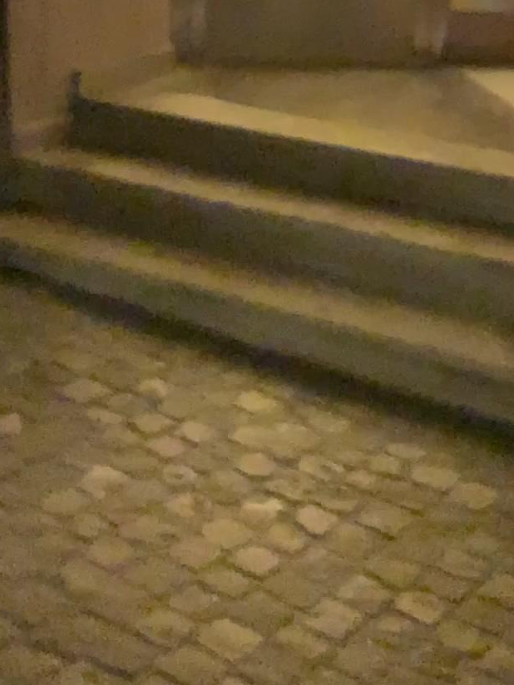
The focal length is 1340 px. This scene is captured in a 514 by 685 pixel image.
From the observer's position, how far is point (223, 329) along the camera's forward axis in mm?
3273

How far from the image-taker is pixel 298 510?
2.62 metres

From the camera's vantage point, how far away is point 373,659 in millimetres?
2222

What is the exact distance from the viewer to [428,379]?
303 cm

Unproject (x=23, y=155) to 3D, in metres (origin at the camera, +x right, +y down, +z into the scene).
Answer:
(-0.69, -0.55, 3.93)

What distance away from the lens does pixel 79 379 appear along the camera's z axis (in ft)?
10.0

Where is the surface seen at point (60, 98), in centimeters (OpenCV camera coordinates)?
(-59, -73, 400)

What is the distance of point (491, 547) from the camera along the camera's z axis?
8.31ft

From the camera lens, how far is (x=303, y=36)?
188 inches

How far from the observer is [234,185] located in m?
3.69

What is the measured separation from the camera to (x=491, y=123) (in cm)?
396
